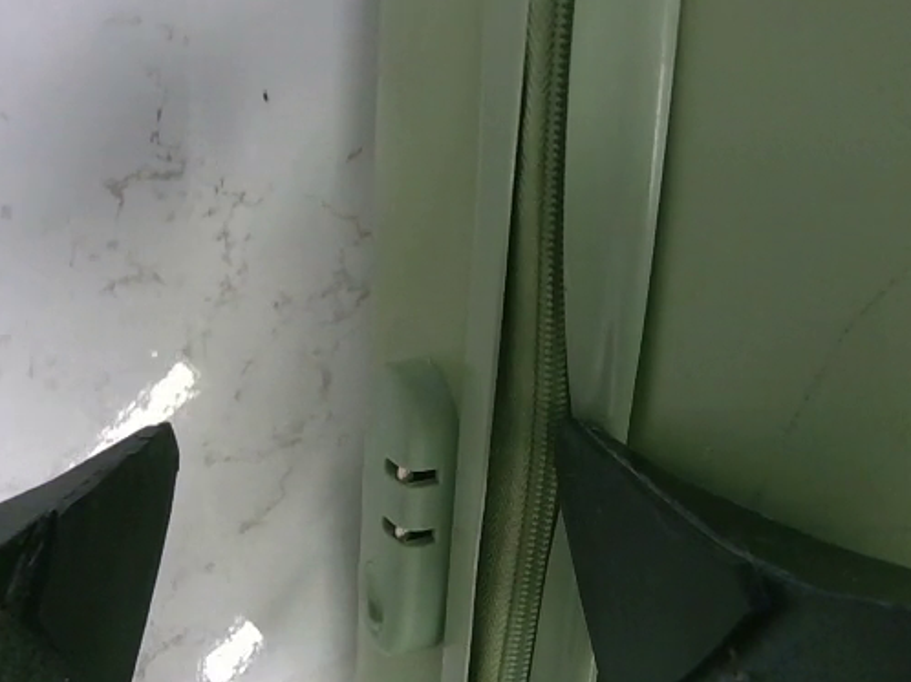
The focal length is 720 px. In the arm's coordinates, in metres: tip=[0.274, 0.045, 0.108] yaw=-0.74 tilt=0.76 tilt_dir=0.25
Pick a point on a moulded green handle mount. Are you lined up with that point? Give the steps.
Moulded green handle mount: pixel (408, 478)
Where the gripper would land if it went straight down: (226, 340)
Error right in the picture ≈ 0.017 m
Error up in the picture ≈ -0.017 m
Picture right, in the arm's axes = (cos(yaw), sin(yaw)) = (cos(-0.74), sin(-0.74)) = (0.738, -0.674)
Picture up, in the arm's axes = (-sin(yaw), cos(yaw)) = (0.674, 0.738)
Move = error right · picture right + error up · picture up = 0.017 · (0.738, -0.674) + (-0.017) · (0.674, 0.738) = (0.001, -0.024) m
Target = tip + move = (0.274, 0.045) + (0.001, -0.024) = (0.275, 0.021) m
Length of the move = √(0.001² + (-0.024)²) = 0.024 m
Lined up (within 0.02 m)? 0.024 ≥ 0.02, so no
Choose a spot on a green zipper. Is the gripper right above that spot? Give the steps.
Green zipper: pixel (518, 523)
Where the gripper would land if it went straight down: (226, 340)
Error right in the picture ≈ 0.029 m
Error up in the picture ≈ -0.020 m
Picture right, in the arm's axes = (cos(yaw), sin(yaw)) = (cos(-0.74), sin(-0.74)) = (0.738, -0.674)
Picture up, in the arm's axes = (-sin(yaw), cos(yaw)) = (0.674, 0.738)
Move = error right · picture right + error up · picture up = 0.029 · (0.738, -0.674) + (-0.020) · (0.674, 0.738) = (0.008, -0.034) m
Target = tip + move = (0.274, 0.045) + (0.008, -0.034) = (0.282, 0.011) m
Length of the move = √(0.008² + (-0.034)²) = 0.035 m
Lined up (within 0.02 m)? 0.035 ≥ 0.02, so no
